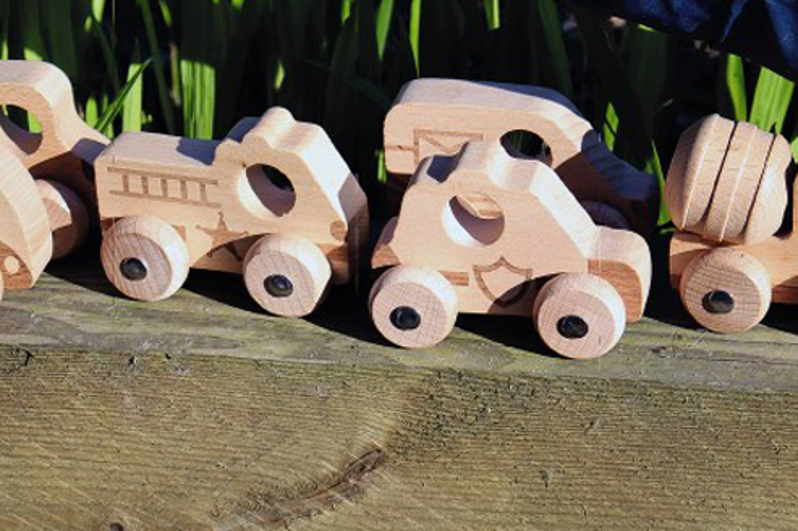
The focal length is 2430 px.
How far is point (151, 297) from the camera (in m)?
1.039
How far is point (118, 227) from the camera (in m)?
1.018
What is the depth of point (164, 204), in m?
1.011
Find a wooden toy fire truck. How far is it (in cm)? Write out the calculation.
Location: (233, 212)
Edges: (101, 206), (366, 219)
Size in pixels = sqrt((366 - 101)^2 + (219 - 206)^2) = 265 px
Physical size: about 11.0 cm
Distance = focal length * physical size / size in pixels = 2430 * 11.0 / 265 = 100.9 cm
